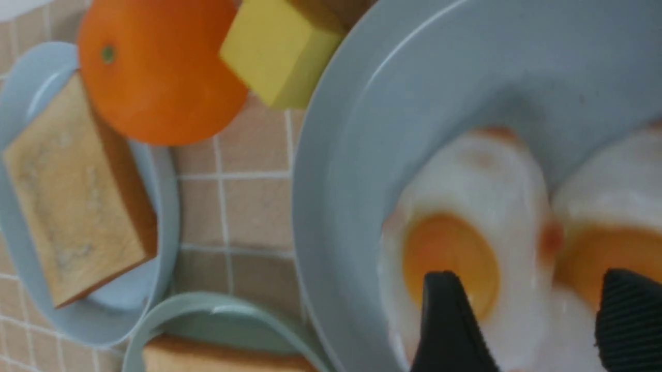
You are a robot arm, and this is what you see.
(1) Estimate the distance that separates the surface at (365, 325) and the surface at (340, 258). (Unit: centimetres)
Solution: I'd say 3.0 cm.
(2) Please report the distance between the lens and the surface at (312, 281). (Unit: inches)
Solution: 7.9 in from the camera.
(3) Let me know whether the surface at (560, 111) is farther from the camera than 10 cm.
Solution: Yes
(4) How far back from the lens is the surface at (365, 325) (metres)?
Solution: Roughly 0.202 m from the viewpoint.
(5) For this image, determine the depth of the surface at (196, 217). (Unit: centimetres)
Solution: I'd estimate 26.1 cm.
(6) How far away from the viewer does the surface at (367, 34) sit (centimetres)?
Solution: Close to 17.2 cm.
